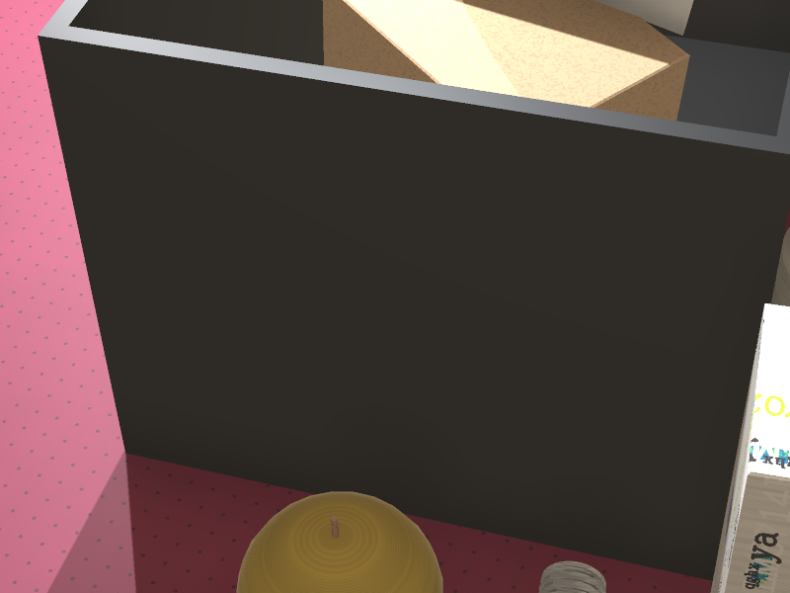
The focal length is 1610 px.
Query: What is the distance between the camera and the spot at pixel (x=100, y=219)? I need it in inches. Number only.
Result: 24.1
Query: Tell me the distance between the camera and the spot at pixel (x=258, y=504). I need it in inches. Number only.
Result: 27.1
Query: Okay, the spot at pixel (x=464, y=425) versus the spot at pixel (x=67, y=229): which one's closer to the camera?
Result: spot at pixel (x=464, y=425)
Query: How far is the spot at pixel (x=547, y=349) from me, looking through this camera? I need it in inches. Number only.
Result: 23.3
